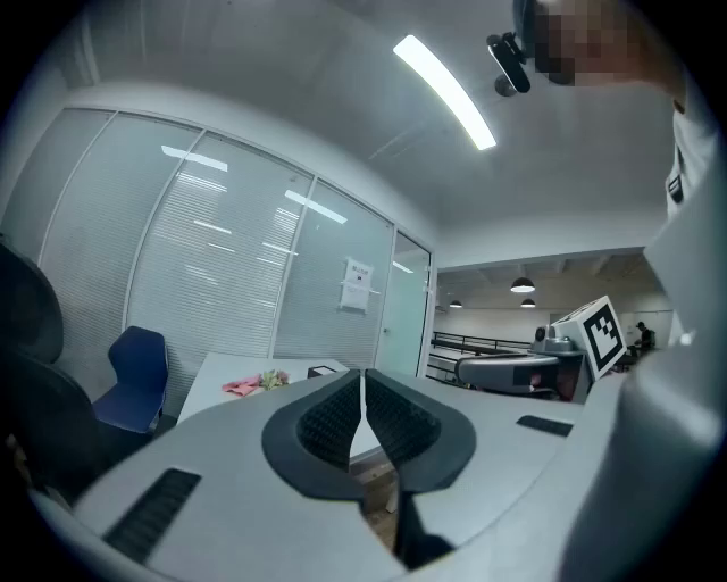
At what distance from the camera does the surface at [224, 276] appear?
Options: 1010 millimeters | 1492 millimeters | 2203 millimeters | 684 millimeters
1010 millimeters
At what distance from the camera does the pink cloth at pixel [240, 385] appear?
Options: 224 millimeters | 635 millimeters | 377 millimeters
635 millimeters
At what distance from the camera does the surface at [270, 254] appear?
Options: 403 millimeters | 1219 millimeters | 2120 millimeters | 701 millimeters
1219 millimeters
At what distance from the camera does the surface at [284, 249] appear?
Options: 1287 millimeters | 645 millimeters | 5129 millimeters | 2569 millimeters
1287 millimeters
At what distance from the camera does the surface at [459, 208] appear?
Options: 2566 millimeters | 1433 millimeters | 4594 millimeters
2566 millimeters
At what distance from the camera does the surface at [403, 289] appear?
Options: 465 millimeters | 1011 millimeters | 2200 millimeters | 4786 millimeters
2200 millimeters
